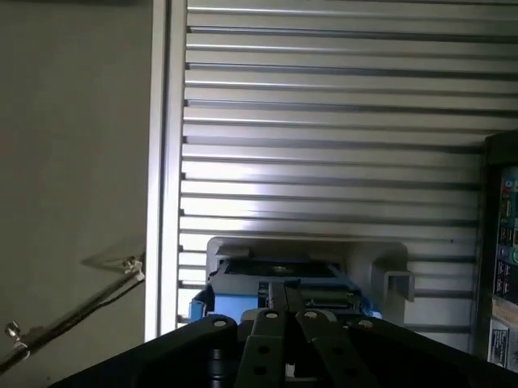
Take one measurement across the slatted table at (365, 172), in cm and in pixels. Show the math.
Real span ≈ 32.6 cm
Endpoints: (182, 168), (479, 175)
Span in pixels = sqrt((479 - 182)^2 + (175 - 168)^2) = 297 px
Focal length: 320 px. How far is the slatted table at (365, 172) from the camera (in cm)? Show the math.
Depth = focal length * real span / span in pixels = 320 * 32.6 / 297 = 35.1 cm
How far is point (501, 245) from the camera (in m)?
0.319
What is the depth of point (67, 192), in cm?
116.3
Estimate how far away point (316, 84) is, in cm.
34.3
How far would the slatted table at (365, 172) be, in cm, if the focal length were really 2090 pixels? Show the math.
Depth = focal length * real span / span in pixels = 2090 * 32.6 / 297 = 229.4 cm
